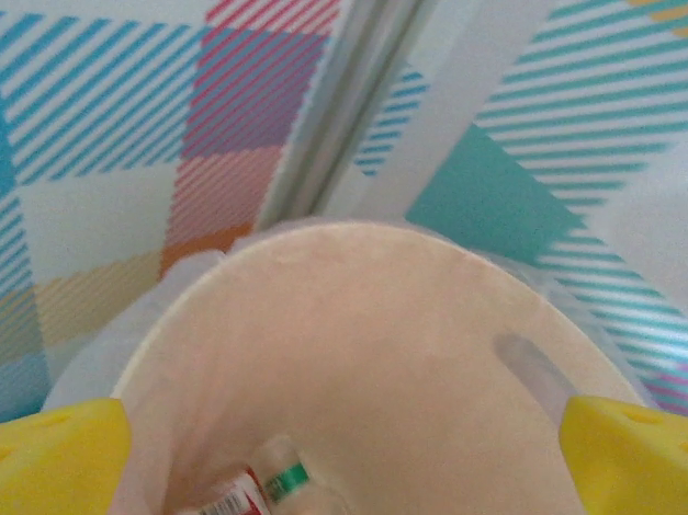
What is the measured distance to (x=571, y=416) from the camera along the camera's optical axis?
0.296 ft

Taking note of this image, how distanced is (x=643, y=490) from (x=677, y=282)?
0.627 ft

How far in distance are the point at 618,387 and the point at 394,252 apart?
0.136 metres

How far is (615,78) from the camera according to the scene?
209mm

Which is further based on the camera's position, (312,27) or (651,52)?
(312,27)

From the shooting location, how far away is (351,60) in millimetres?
278

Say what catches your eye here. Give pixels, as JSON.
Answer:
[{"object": "red-labelled bottle", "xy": [254, 492]}]

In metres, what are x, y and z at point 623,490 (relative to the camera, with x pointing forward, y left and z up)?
(0.074, -0.049, -0.041)

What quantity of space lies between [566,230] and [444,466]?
16.0 centimetres

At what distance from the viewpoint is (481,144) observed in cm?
26.5

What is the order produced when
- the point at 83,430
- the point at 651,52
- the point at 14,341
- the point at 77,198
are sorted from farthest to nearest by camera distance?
the point at 14,341, the point at 77,198, the point at 651,52, the point at 83,430

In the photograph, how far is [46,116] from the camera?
193 millimetres

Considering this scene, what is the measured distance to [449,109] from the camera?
27.3 centimetres

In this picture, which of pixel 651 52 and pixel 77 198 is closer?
pixel 651 52

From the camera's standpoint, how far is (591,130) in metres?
0.223

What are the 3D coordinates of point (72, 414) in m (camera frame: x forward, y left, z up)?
(0.080, 0.051, -0.030)

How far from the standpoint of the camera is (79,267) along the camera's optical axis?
284 millimetres

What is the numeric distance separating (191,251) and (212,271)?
0.210 metres
